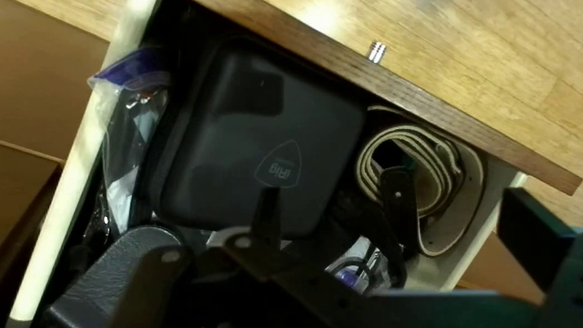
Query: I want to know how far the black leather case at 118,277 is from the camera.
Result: ~26.6 cm
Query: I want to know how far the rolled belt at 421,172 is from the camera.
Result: ~32.4 cm
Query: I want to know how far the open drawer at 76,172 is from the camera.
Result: ~22.9 cm
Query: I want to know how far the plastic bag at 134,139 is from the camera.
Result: ~24.2 cm
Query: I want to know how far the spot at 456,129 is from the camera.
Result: ~24.7 cm
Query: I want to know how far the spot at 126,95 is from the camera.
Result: ~22.2 cm
